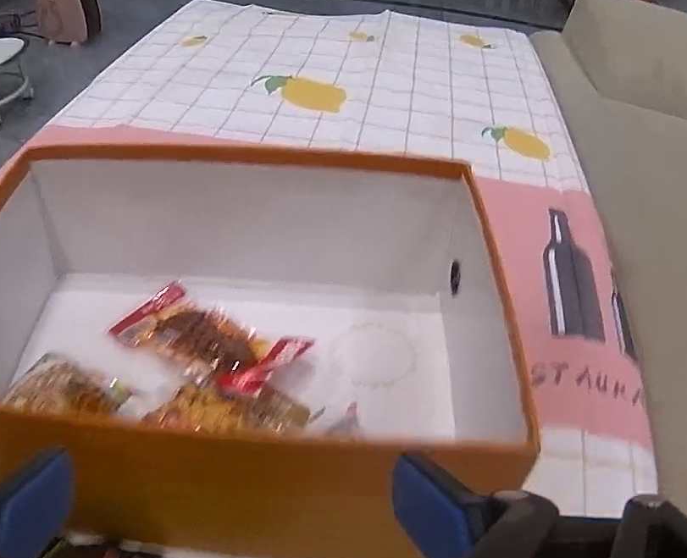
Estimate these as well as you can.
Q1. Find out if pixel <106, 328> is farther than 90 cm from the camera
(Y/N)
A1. N

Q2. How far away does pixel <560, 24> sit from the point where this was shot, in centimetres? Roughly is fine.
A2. Somewhere near 246 cm.

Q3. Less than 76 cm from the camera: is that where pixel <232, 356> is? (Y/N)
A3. Y

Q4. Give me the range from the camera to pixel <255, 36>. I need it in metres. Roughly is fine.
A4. Roughly 0.85 m.

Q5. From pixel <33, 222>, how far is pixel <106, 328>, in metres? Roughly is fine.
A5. My estimate is 0.09 m.

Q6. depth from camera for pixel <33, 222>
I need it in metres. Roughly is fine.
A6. About 0.39 m.

